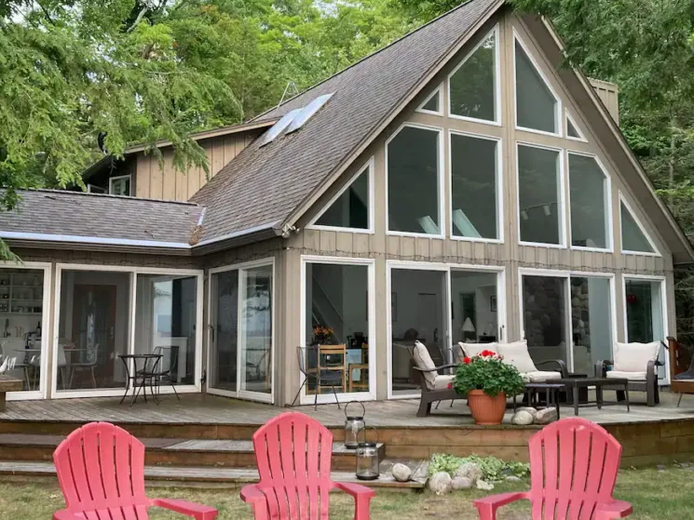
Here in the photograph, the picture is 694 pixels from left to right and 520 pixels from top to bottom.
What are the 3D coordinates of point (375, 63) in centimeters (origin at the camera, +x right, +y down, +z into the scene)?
(53, -359, 1321)

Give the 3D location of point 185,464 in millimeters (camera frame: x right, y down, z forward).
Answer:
(-1479, 1881, 6641)

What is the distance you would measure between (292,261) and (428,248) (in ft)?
7.02

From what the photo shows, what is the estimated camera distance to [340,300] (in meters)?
9.38

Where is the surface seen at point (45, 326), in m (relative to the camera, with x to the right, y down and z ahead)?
(-4.08, 0.91, 9.75)

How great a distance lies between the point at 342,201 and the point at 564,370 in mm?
3519

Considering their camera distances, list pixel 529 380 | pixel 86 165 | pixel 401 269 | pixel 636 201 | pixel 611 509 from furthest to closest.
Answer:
pixel 636 201
pixel 401 269
pixel 529 380
pixel 86 165
pixel 611 509

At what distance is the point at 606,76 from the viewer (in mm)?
7816

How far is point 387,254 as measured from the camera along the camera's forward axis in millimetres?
9691

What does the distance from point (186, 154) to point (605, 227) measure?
8.38 metres

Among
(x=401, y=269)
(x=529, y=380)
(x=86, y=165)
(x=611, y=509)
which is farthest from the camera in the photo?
(x=401, y=269)

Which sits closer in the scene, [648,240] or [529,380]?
[529,380]

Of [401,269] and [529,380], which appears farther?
[401,269]

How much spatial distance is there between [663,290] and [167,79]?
32.0 ft

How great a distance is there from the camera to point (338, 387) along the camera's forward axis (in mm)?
9140

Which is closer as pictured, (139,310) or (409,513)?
(409,513)

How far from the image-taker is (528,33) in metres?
11.4

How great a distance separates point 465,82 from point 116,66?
6808mm

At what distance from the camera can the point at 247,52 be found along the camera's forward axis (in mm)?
21596

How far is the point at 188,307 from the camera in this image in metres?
10.8

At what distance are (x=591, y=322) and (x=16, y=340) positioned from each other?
8.41 m

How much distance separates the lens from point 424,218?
33.3 feet

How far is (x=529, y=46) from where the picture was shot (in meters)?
11.4
